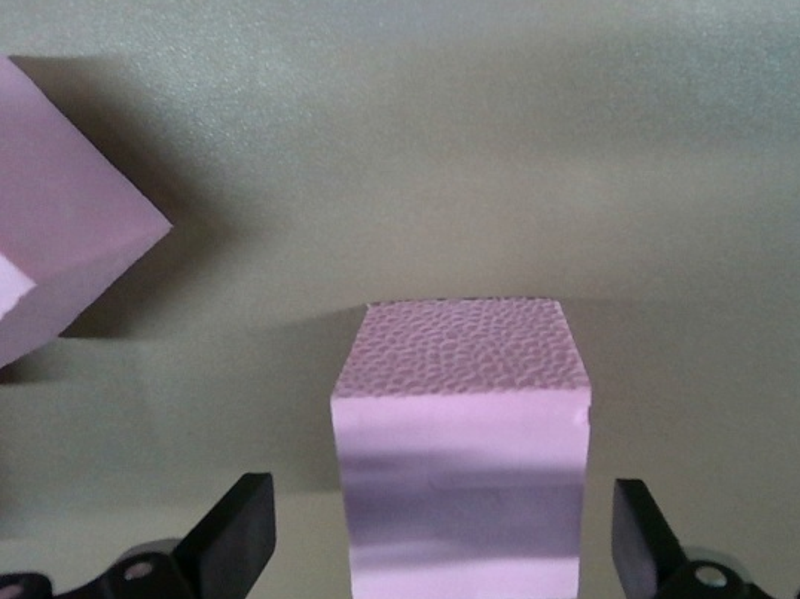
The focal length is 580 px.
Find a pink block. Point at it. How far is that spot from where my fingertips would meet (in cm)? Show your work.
Where the fingertips would meet: pixel (444, 508), depth ≈ 16.4 cm
Pink block: pixel (458, 454), depth ≈ 13.5 cm
Ahead = object depth - fingertip depth = 13.5 - 16.4 = -2.9 cm
Right of the fingertips ≈ 0.5 cm
Down from the fingertips ≈ -2.4 cm
Total distance = √(ahead² + right² + down²) = √((-2.9)² + 0.5² + (-2.4)²) = 3.8 cm
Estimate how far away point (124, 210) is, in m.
0.162
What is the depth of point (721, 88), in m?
0.165
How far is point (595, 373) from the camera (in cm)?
19.5
